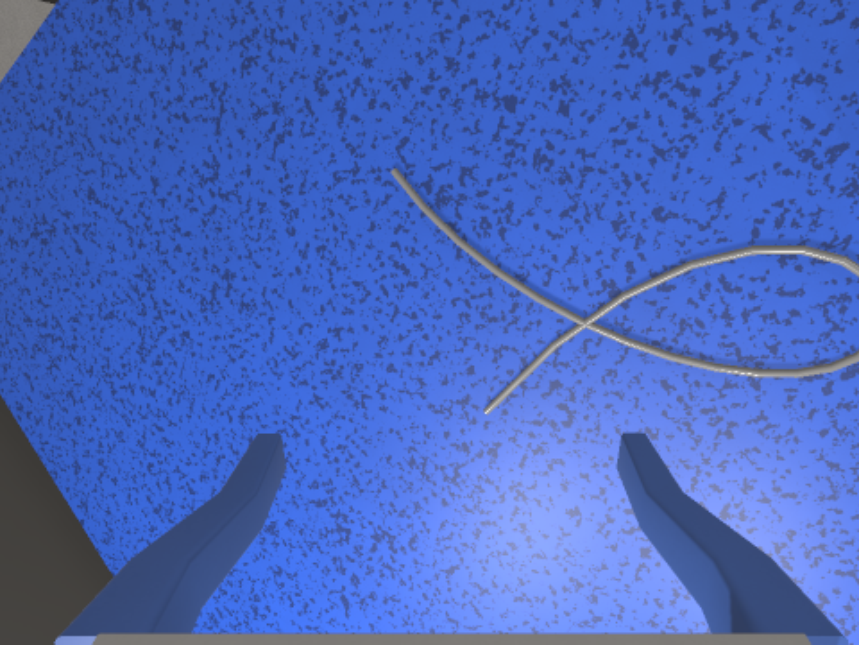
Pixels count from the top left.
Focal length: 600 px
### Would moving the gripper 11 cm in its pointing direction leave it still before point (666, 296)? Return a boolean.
true

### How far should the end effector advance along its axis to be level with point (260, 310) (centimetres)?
Ignoring sideways offset, point (260, 310) is ahead of the fingertips along the gripper's axis by 36 cm.

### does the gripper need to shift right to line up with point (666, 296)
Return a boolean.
true

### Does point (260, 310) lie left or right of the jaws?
Relative to the end effector, point (260, 310) falls on the left.

